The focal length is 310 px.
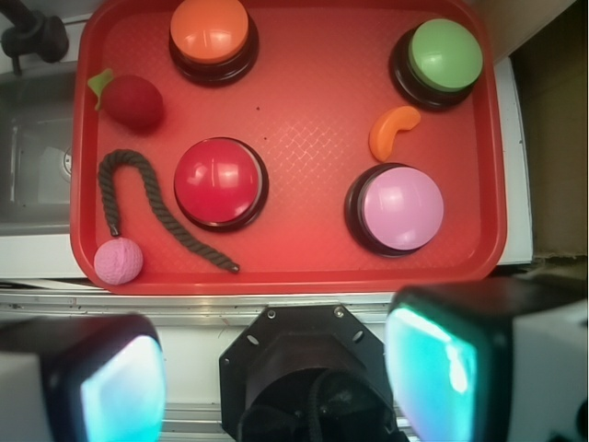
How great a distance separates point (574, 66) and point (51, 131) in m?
0.52

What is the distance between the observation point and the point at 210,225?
10.65 inches

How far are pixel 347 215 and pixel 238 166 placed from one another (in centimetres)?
10.7

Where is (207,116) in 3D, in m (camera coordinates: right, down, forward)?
(-0.069, -0.104, 0.288)

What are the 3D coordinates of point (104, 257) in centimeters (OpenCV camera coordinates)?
(-15.2, 2.8, 25.8)

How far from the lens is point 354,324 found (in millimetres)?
264

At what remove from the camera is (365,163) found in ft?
0.94

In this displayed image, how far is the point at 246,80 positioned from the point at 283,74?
0.04m

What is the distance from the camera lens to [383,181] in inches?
10.10

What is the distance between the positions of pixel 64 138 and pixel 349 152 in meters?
0.28

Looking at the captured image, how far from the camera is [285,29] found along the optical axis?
0.29 m

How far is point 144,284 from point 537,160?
16.19 inches

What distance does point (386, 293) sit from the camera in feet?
0.92

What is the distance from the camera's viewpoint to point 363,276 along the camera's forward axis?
280 millimetres

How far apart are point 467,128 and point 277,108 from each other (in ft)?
0.62

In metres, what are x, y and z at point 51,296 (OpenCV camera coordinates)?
(-0.222, 0.069, 0.279)

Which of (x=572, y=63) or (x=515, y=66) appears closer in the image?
(x=572, y=63)

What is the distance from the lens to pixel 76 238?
27.3 cm

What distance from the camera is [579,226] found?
0.26 metres
